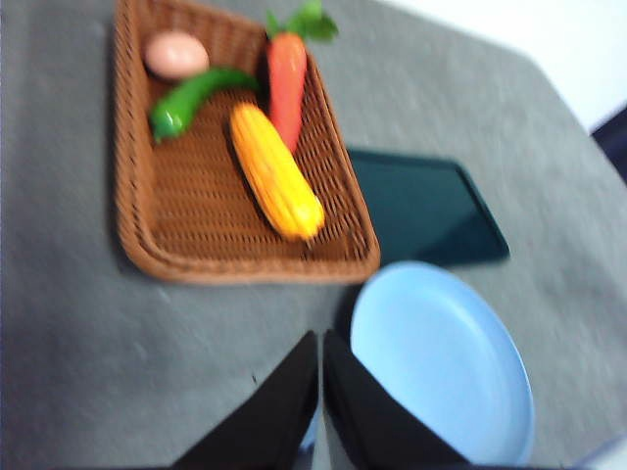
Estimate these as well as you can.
How far do the fingertips need to slide left or right to match up with the brown woven wicker basket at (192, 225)? Measure in metres.
Answer:
0.103 to the left
In 3D, how far are the fingertips from the green pepper? Measure in metres. Just the number.
Answer:
0.299
How far is the red carrot at (310, 22) laterally from where the fingertips are? Measure in metres.
Answer:
0.012 to the left
Could you work out how far sideways the hand must move to line up with the corn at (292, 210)? Measure in metres.
Answer:
0.024 to the left
As seen by the hand camera, should the hand move up or down to line up on the red carrot at (310, 22)?
Answer:
up
What's the remaining forward stroke to the brown woven wicker basket? Measure in metres. Just the number.
Answer:
0.229
What's the remaining forward stroke to the corn? Measure in metres. Just the number.
Answer:
0.239
